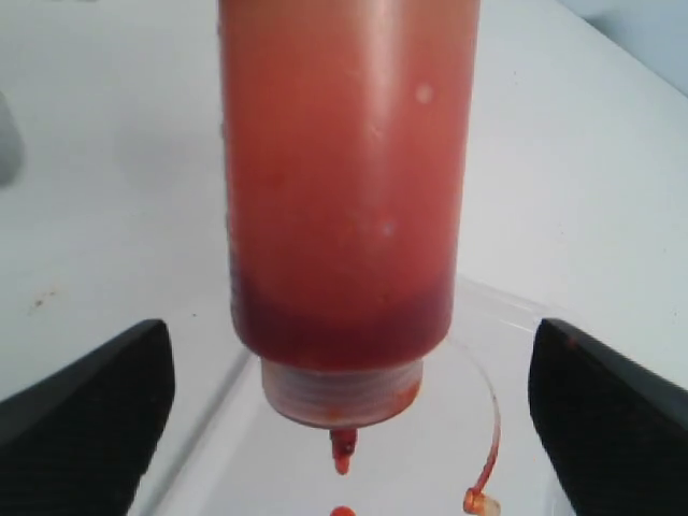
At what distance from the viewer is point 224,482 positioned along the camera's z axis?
0.278 meters

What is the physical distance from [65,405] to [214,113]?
412 mm

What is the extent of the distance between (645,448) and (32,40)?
59.1 centimetres

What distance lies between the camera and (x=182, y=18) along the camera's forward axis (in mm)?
546

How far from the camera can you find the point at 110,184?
409 millimetres

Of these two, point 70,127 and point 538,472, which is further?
point 70,127

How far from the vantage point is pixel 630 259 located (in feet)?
1.233

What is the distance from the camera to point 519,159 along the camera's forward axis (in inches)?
17.20

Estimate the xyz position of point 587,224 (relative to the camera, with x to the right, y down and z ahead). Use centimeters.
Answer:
(18.1, -0.9, 39.5)

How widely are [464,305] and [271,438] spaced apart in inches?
5.76

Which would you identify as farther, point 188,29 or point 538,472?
point 188,29

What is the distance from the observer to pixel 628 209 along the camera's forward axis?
40.5 cm

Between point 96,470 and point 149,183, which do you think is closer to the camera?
point 96,470

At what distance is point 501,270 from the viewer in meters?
0.367

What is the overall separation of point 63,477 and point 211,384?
0.844 feet

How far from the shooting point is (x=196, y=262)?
1.204 ft

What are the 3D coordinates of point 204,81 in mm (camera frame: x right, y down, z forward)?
(-127, -143, 488)

